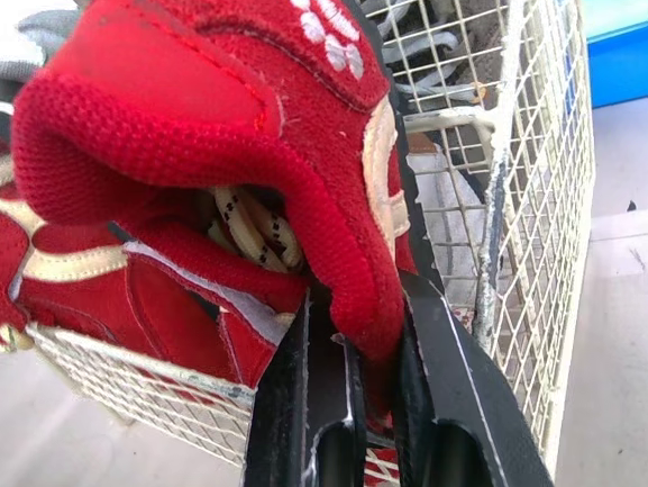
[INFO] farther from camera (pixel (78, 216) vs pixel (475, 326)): Pixel (475, 326).
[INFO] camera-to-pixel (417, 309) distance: 2.9in.
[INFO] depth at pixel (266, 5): 2.7in.
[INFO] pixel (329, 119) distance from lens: 2.9in.
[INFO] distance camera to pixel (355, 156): 2.9in.
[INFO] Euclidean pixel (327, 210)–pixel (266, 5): 1.4in.
